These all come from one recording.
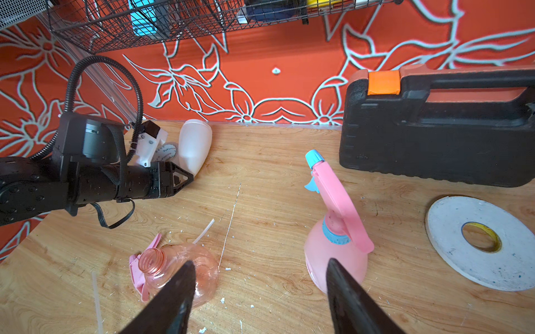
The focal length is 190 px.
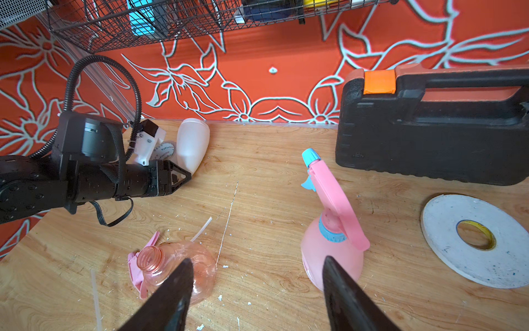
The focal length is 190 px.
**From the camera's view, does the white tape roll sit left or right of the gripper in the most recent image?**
Right.

